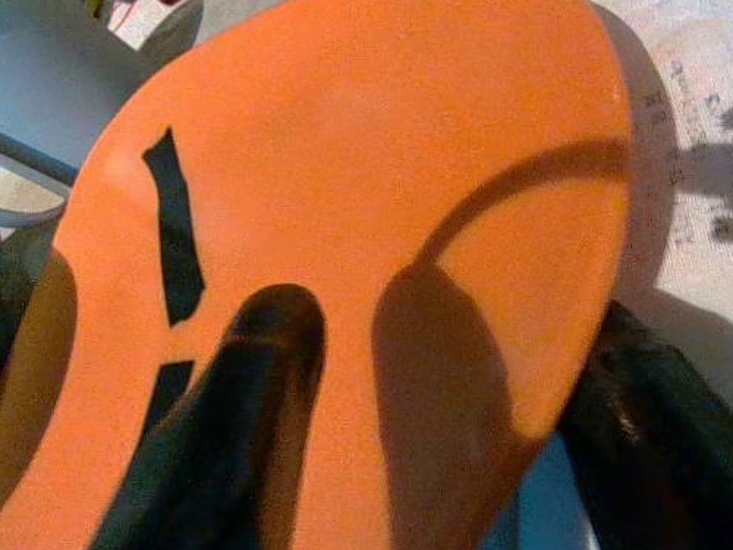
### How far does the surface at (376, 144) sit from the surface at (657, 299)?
7.8 centimeters

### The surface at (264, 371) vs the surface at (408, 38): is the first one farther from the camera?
No

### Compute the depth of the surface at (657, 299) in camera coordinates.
9.6 centimeters

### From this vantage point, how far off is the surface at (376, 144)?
14.7 centimeters

